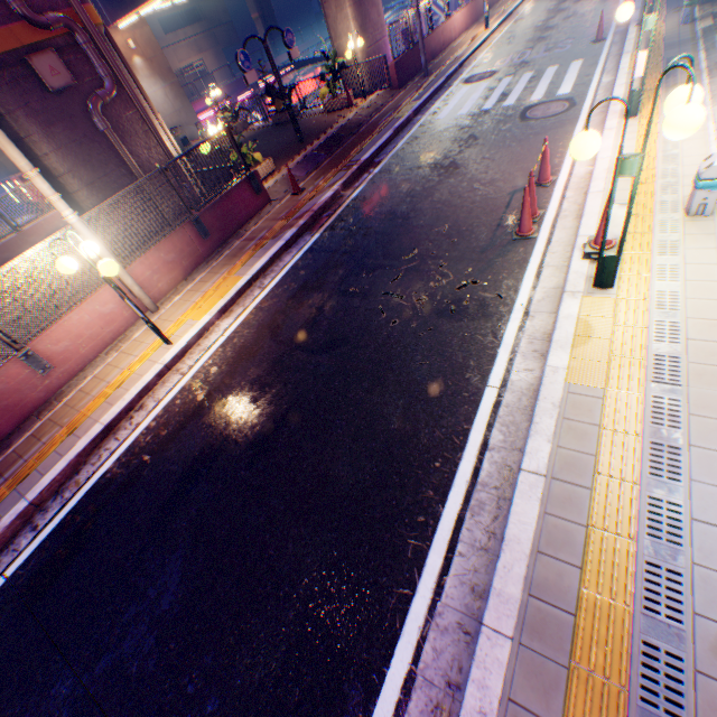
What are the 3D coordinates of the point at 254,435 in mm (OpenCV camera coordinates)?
(-1495, 1107, 5172)

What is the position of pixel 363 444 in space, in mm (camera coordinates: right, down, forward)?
(64, 1081, 4523)

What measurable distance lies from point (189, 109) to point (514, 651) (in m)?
34.8

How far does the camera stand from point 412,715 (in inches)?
108

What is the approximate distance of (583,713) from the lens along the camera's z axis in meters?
2.37

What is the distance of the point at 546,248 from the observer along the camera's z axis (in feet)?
19.8

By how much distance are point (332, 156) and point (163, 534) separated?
40.4 feet

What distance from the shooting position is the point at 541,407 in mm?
3912

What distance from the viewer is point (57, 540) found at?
195 inches

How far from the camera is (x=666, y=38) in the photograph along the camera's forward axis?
10383 mm

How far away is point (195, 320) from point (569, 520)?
7198 mm

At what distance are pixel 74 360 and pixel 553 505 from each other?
8.68 meters

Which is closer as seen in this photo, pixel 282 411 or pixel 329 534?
pixel 329 534

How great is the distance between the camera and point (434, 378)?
16.0 ft

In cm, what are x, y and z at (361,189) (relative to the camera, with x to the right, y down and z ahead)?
(8, -478, 1017)

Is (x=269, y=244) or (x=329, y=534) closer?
(x=329, y=534)

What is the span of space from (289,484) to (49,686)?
3052 mm

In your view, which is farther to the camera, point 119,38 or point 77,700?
point 119,38

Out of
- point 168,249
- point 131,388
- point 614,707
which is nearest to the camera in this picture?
point 614,707

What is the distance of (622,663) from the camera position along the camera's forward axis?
246cm

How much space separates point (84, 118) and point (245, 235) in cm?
407

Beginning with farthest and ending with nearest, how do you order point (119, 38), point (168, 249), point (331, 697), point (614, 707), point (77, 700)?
point (119, 38)
point (168, 249)
point (77, 700)
point (331, 697)
point (614, 707)

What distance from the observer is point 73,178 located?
8047 millimetres
